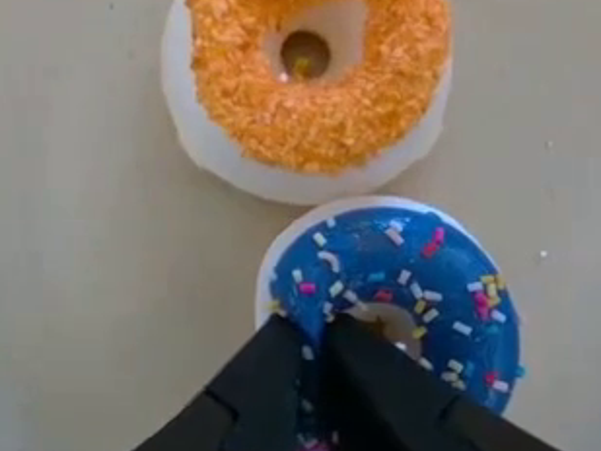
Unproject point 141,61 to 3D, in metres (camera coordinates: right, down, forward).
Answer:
(-0.031, -0.031, 0.118)

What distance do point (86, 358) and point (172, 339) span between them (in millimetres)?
17

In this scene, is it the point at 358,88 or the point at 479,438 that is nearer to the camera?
the point at 479,438

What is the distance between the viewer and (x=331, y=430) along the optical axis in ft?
0.29

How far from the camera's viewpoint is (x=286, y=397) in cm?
7.2

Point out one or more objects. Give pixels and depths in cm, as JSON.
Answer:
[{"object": "orange-iced donut", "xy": [318, 43], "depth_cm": 10.9}]

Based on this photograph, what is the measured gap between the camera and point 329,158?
101 millimetres

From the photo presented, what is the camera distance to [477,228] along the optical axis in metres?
0.13

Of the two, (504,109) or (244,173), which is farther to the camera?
(504,109)

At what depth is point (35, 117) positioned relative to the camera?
0.372ft

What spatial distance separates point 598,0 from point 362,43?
5.5cm

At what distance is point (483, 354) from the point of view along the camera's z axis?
0.337 ft

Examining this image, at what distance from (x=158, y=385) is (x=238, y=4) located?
71mm

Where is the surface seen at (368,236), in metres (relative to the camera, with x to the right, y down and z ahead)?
(0.010, 0.002, 0.102)

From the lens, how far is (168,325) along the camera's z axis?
0.12m

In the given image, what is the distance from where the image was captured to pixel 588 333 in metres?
0.13

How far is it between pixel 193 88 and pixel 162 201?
0.088 feet

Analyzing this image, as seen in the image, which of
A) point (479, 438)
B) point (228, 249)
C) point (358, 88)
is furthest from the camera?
point (228, 249)
